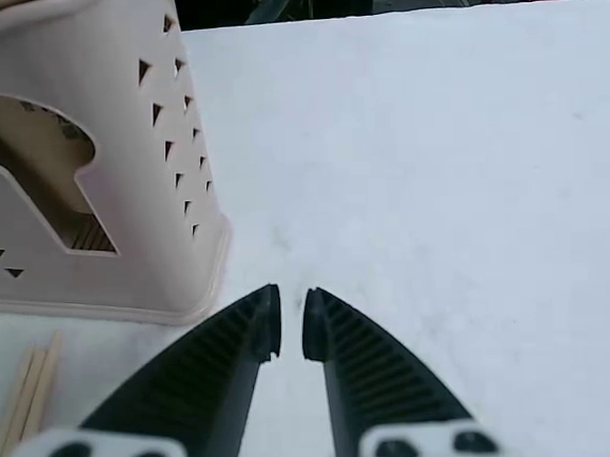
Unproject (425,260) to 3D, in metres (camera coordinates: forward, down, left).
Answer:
(0.255, 0.017, -0.065)

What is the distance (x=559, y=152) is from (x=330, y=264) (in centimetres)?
17.3

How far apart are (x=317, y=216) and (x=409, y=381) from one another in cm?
18.4

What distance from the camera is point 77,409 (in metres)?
0.208

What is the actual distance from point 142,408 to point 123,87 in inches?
3.48

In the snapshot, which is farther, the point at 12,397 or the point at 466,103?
the point at 466,103

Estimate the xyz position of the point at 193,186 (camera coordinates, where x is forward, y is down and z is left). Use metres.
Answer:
(0.202, -0.018, 0.047)

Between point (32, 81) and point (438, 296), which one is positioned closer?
point (32, 81)

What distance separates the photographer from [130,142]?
146 mm

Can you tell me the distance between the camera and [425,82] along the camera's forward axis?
353 millimetres

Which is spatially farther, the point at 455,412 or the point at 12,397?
the point at 12,397

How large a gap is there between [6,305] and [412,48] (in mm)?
328

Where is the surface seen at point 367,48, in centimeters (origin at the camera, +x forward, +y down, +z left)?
(38.1, -14.4, -5.0)

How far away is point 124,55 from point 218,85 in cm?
23.3

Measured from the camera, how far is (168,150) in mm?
173

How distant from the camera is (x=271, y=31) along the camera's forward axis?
0.401 metres

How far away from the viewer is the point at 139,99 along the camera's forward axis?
0.142 m

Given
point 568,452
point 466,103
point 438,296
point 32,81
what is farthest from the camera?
point 466,103

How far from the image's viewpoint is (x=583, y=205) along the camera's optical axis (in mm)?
277

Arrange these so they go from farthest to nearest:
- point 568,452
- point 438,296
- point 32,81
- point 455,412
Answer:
point 438,296 > point 568,452 > point 32,81 > point 455,412

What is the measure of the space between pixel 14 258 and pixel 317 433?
0.476ft

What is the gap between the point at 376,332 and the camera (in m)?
0.117

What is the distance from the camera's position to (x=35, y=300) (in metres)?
0.230
